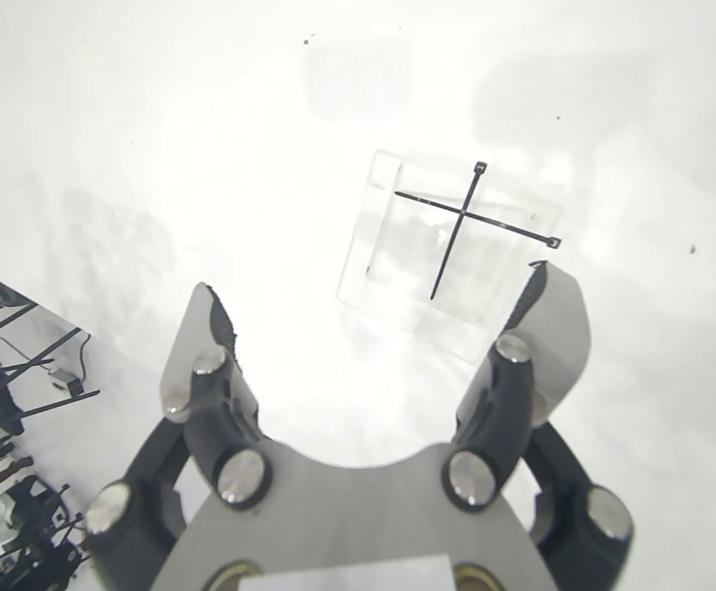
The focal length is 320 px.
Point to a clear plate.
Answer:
[388,257]

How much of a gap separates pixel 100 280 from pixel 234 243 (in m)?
0.237

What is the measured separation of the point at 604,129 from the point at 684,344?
0.123m

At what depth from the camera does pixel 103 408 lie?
2332 mm

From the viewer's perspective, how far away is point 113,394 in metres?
2.184

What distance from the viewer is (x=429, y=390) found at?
0.769ft

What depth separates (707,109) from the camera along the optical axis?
0.121 m

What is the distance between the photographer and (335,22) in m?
0.165

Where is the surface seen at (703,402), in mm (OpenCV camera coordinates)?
(193, 59, 165)

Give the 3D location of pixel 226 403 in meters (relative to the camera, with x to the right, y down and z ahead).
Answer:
(-0.031, 0.026, 0.075)

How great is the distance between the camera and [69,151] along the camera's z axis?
0.309 metres

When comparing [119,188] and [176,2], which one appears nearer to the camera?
[176,2]

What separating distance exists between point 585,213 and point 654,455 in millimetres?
157

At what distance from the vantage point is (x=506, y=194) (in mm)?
165

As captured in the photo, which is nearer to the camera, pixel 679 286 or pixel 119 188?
pixel 679 286

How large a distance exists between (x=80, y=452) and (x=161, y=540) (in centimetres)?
396.3

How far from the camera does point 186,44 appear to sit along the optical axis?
21.0 cm

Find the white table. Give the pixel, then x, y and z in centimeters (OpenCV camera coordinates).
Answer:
[137,104], at (-19.2, -16.8, 25.1)
